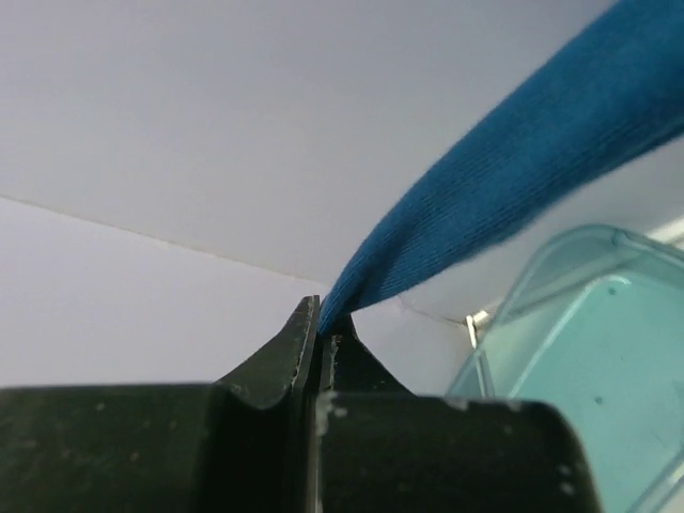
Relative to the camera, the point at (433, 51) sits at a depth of 0.316 m.
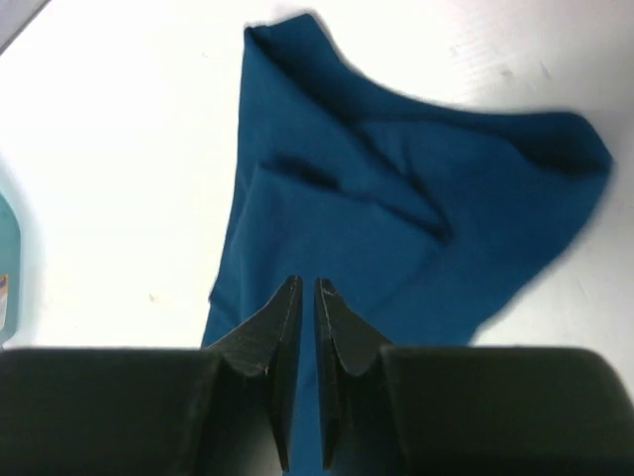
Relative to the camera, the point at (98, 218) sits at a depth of 0.371 m.
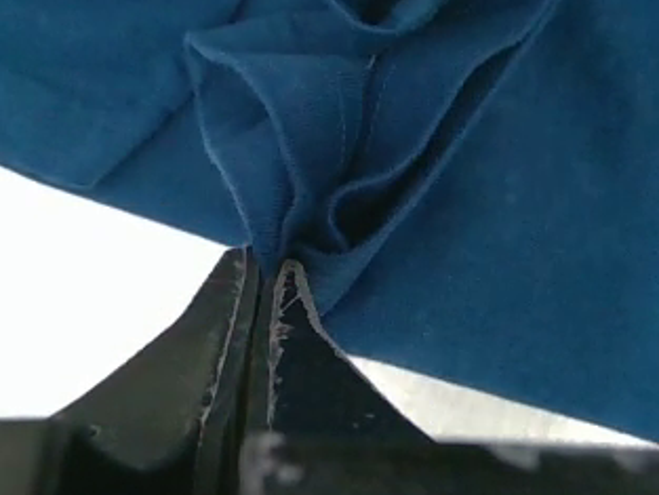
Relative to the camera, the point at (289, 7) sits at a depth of 0.210 m.
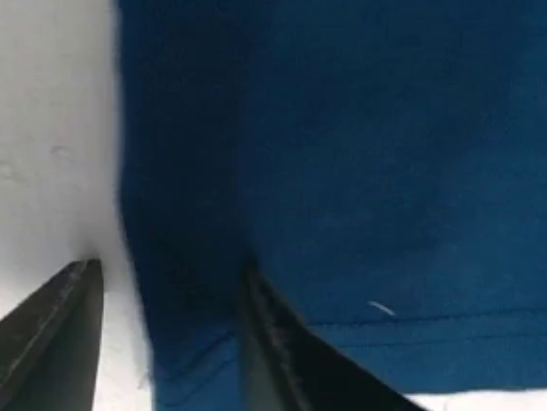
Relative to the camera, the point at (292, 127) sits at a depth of 0.125 m.
